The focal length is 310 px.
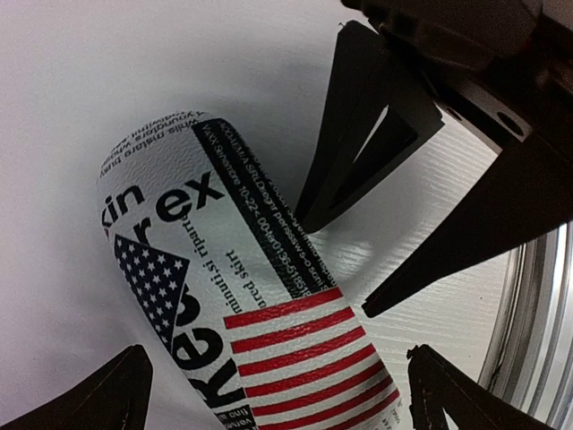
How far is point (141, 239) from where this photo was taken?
0.291ft

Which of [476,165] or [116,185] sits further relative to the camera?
[476,165]

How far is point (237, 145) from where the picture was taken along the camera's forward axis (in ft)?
0.34

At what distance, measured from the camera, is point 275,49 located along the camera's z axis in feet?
0.47

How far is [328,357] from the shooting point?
87 mm

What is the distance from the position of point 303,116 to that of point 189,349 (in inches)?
4.32

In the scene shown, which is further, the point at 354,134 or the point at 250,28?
the point at 250,28

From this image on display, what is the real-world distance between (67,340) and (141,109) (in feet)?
0.39

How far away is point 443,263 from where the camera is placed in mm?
71

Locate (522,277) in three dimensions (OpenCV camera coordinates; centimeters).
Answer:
(14.3, 3.9, 13.6)

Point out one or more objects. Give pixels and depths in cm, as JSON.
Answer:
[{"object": "case", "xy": [269, 339], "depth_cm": 8.5}]

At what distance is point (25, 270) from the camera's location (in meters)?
0.12

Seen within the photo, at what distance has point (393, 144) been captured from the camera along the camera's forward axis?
117 millimetres

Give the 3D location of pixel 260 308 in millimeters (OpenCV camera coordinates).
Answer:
(-5, 29, 87)

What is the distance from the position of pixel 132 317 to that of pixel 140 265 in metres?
0.05

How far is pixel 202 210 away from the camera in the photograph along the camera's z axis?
0.09 meters

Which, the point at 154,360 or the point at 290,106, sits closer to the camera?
the point at 154,360

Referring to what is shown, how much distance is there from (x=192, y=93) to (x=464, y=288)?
0.17 metres
